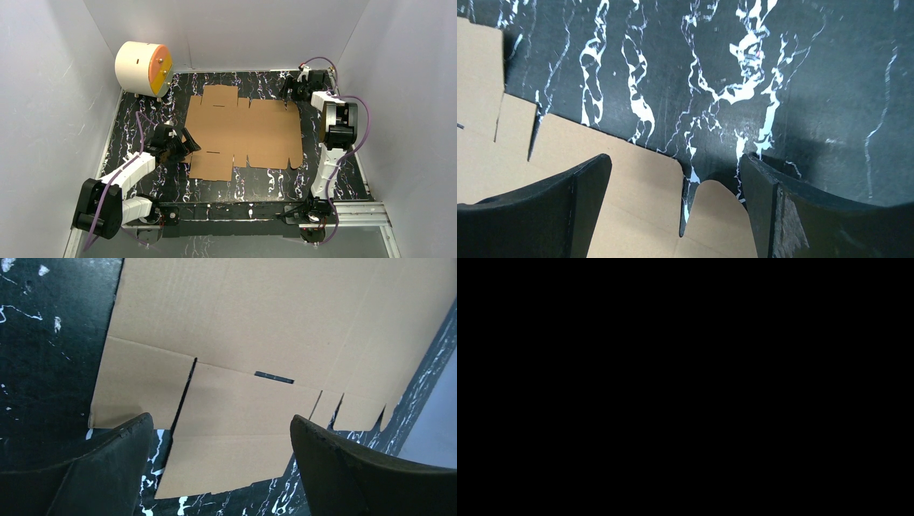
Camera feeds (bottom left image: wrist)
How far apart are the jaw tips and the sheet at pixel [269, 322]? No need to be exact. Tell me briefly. From the fingertips, the distance to the sheet at pixel [269, 322] comes to 4 in.
